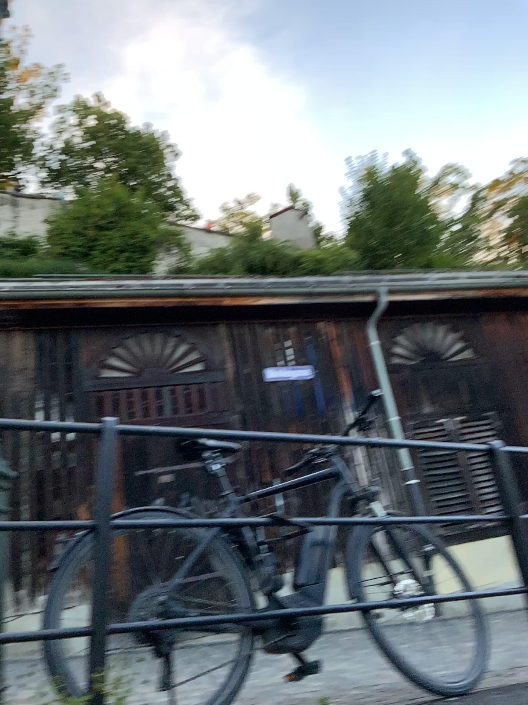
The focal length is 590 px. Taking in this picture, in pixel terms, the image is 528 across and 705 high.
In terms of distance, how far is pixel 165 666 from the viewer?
179 cm

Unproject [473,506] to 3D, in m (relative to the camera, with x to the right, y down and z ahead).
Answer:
(0.95, 0.73, 2.65)

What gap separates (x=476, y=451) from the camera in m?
2.81

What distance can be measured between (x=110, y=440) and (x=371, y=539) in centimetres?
110

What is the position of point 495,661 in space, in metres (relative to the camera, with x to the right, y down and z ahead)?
(0.98, 1.33, 2.47)

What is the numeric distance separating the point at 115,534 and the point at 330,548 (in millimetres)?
849

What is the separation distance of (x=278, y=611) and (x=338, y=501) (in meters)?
0.59

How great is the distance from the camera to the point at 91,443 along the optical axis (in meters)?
1.92

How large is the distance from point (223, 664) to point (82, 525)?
68 centimetres

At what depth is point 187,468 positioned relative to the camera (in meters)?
2.43

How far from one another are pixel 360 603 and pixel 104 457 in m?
1.13

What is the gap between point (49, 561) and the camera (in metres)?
1.76

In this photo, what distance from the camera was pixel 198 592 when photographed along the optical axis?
202 cm

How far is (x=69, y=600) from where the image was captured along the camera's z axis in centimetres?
175

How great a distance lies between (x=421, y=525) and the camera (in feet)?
7.82

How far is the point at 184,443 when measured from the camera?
2.42m

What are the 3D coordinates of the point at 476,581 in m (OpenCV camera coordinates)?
(0.94, 1.04, 2.60)
